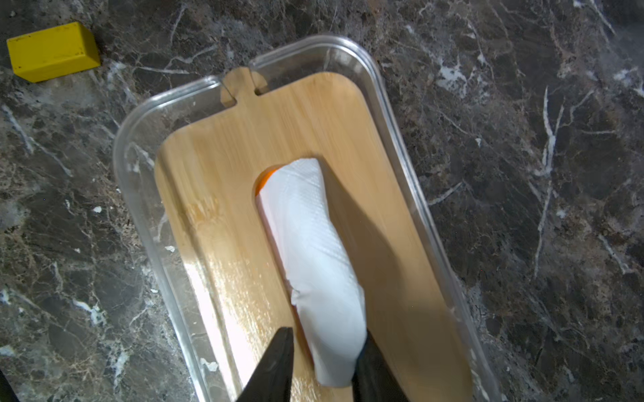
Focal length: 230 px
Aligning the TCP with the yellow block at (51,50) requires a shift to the left.
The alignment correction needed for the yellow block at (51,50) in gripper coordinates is 22.1 cm to the left and 11.3 cm up.
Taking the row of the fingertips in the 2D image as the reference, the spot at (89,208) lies above it.
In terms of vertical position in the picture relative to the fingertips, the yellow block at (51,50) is further up.
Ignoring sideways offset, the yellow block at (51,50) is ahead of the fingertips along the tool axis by 15.4 cm.
